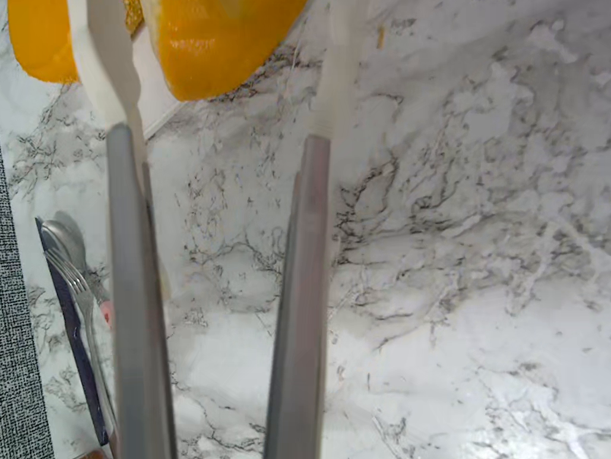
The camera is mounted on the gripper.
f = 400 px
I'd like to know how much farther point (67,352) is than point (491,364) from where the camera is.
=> 14.2 cm.
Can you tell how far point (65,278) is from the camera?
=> 31.9 cm.
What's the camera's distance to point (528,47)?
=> 18.7 cm.
